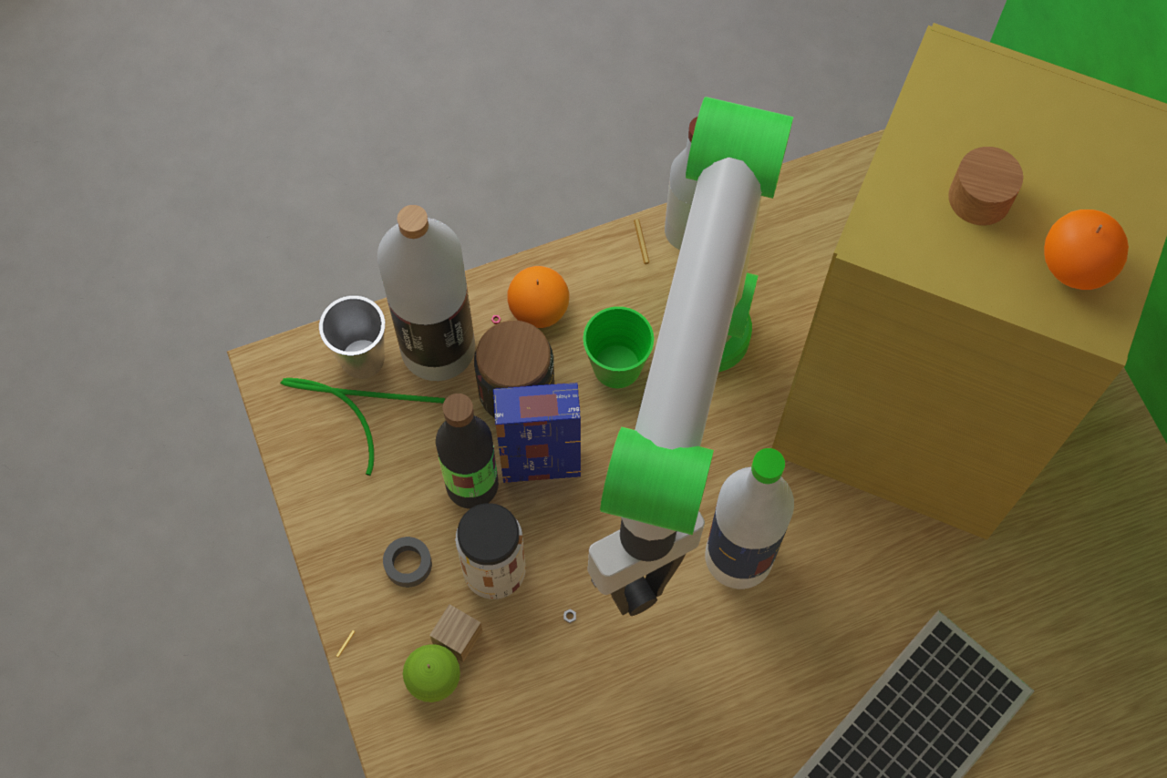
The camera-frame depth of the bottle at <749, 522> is 1.6 meters.
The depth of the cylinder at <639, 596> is 1.6 meters.
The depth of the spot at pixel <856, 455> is 1.7 meters.
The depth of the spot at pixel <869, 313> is 1.4 meters.
